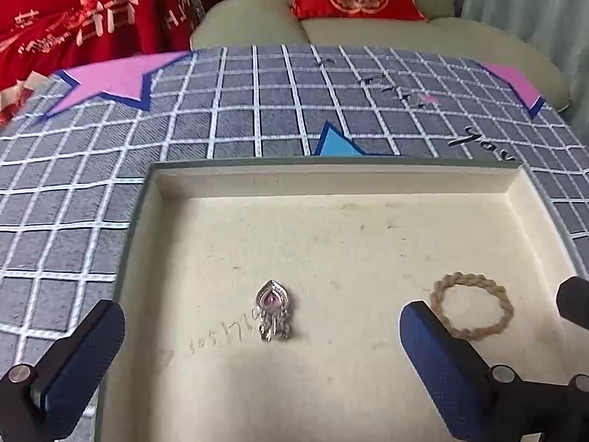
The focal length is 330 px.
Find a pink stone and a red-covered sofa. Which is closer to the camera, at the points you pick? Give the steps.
Pink stone: at (273, 315), depth: about 16.8 cm
Red-covered sofa: at (16, 0), depth: about 95.8 cm
Compare the depths: 16.8 < 95.8
Closer to the camera: pink stone
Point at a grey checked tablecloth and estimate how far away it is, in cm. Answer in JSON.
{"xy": [43, 216], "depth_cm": 22.7}
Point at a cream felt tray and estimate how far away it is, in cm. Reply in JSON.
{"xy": [334, 176], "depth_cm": 22.0}
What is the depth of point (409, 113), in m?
0.305
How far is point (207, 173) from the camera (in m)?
0.216
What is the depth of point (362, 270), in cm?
19.2
